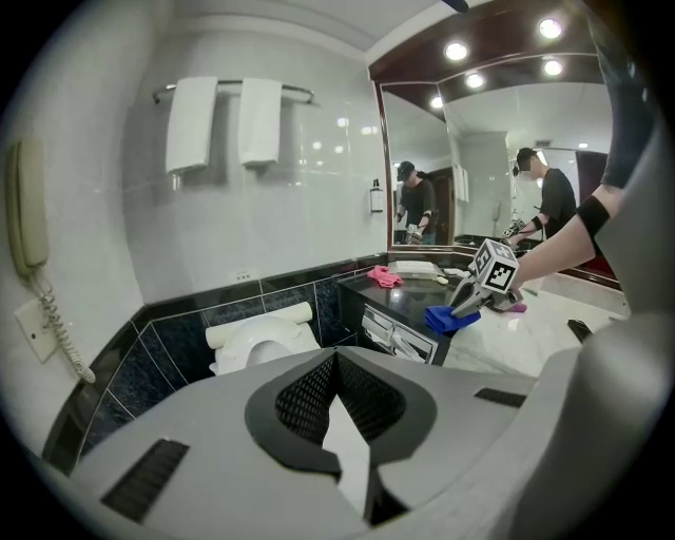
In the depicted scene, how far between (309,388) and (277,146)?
0.585m

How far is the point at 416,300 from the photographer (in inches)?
21.44

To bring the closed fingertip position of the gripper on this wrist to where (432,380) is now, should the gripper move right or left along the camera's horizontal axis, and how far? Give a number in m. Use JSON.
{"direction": "right", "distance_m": 0.038}

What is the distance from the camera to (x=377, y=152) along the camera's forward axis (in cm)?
72.4

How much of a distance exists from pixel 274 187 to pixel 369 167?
19.39 inches

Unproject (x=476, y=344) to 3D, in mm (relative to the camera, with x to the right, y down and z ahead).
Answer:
(348, 188, 292)

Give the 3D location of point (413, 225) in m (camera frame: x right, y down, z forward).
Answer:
(0.456, -0.249, 0.846)

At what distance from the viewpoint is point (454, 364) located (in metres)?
0.335

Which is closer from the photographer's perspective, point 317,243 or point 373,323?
point 373,323

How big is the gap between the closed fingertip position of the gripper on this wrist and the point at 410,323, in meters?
0.423

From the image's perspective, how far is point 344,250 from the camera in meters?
0.753

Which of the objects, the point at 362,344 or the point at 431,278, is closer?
the point at 431,278

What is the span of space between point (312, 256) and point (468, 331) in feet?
1.991

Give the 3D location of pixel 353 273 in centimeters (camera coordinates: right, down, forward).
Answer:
(9.8, 2.8, 81.4)

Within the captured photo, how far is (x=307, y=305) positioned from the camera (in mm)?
646

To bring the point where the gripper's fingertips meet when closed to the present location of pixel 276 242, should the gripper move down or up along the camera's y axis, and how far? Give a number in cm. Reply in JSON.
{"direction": "up", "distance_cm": 15.3}

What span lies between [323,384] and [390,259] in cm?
90.0

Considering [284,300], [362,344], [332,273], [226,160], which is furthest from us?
[362,344]

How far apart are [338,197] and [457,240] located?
731 millimetres

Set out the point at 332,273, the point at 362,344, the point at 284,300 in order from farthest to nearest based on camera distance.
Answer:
the point at 362,344, the point at 332,273, the point at 284,300

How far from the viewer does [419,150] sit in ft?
2.360

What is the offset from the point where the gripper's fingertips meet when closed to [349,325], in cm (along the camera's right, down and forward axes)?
(6.6, 23.6, 66.4)

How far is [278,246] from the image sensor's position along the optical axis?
58.9 cm

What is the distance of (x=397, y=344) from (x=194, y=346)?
2.554 ft

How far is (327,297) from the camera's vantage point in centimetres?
75.9

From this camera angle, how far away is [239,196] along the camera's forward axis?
475 millimetres

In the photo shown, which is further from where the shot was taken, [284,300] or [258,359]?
[284,300]
